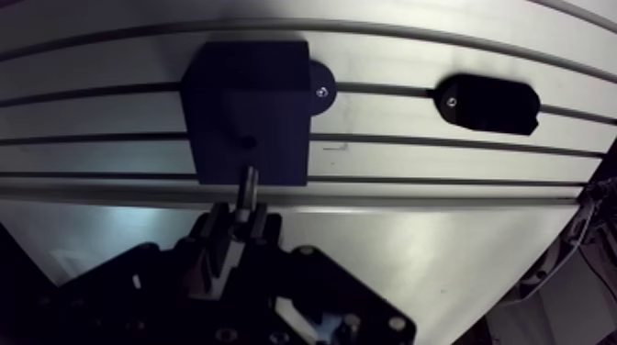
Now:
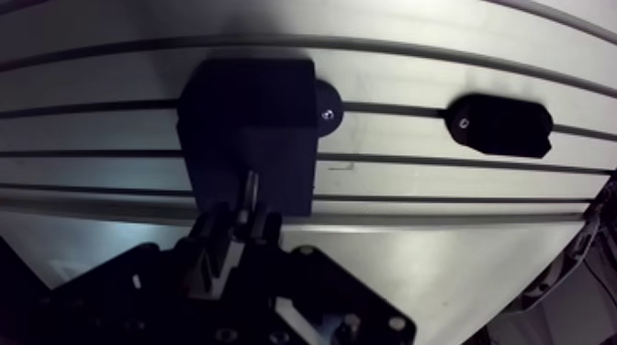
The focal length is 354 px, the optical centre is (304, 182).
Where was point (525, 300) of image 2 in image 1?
[523, 288]
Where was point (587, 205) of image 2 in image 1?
[580, 188]
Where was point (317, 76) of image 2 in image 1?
[311, 57]
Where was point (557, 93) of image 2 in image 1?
[543, 72]
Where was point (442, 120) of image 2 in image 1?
[431, 100]
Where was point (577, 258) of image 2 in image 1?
[573, 243]
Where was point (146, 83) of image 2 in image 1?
[149, 66]
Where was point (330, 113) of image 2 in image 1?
[324, 91]
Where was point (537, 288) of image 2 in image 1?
[534, 275]
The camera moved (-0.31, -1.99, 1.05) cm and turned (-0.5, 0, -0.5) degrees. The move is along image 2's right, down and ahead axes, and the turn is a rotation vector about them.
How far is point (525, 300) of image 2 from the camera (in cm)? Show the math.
In image 1: (523, 288)
Lens distortion: too large to triangulate
Estimated depth ≈ 49.7 cm
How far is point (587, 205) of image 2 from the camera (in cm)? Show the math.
In image 1: (580, 188)
Lens distortion: too large to triangulate
Estimated depth ≈ 34.2 cm
